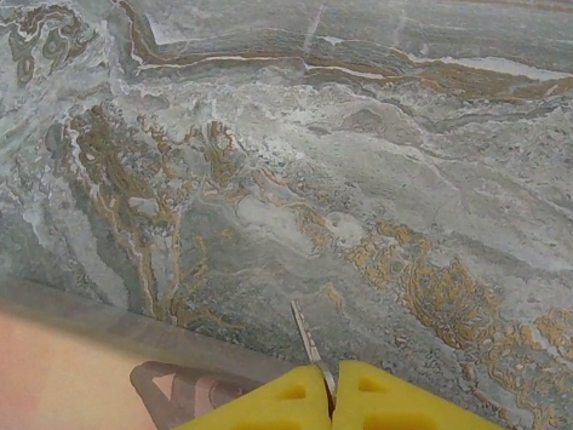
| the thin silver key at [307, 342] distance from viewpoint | 18 cm |
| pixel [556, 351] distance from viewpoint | 16 cm |
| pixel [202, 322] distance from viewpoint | 20 cm |
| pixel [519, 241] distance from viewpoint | 17 cm |
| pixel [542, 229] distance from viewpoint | 17 cm |
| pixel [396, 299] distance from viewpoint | 18 cm |
